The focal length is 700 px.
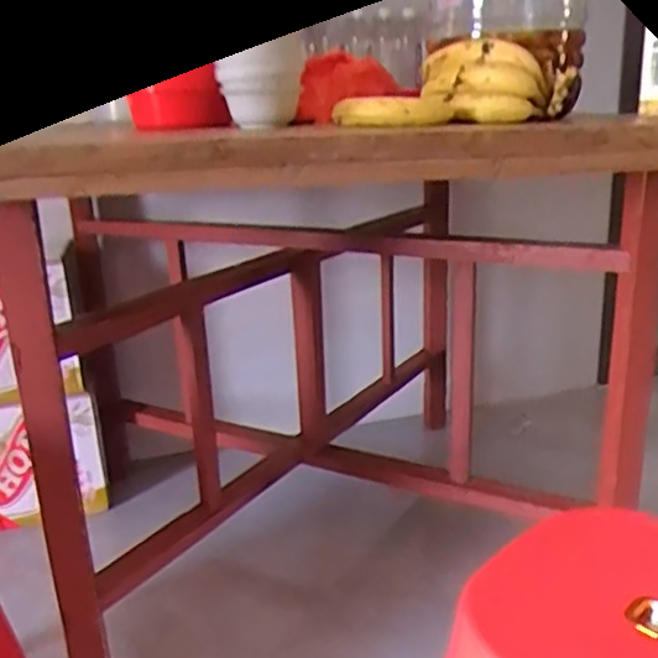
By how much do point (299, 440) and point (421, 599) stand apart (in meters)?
0.374

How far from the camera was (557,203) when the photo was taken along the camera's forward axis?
1810 mm

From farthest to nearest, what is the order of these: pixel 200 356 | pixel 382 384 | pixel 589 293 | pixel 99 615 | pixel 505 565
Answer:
pixel 589 293 > pixel 382 384 > pixel 200 356 > pixel 99 615 > pixel 505 565

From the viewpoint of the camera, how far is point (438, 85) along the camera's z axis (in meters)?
0.929

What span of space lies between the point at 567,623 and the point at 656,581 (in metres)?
0.085

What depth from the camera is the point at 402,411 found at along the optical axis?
6.452ft

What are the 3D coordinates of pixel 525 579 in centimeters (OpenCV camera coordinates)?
(17.4, 22.2, 62.5)

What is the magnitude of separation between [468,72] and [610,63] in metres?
1.225

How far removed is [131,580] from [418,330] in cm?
95.4

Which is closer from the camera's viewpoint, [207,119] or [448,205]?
[207,119]

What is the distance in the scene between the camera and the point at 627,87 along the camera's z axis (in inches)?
77.69

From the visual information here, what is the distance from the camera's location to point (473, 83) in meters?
0.886

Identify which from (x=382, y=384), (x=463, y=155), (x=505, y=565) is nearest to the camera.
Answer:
(x=505, y=565)

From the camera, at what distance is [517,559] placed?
0.643 metres

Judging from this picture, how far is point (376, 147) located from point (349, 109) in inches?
5.23

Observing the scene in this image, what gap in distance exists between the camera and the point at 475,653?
599mm

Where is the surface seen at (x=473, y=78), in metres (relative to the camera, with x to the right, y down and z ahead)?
(0.184, -0.320, 0.899)

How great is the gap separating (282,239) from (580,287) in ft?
2.999

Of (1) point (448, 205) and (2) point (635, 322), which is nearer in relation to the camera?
(2) point (635, 322)

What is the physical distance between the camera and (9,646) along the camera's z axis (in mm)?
849

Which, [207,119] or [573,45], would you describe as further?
[207,119]

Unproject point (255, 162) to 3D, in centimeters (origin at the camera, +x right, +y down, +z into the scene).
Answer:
(-9.1, -20.6, 87.2)

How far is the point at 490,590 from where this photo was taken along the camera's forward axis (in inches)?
24.53
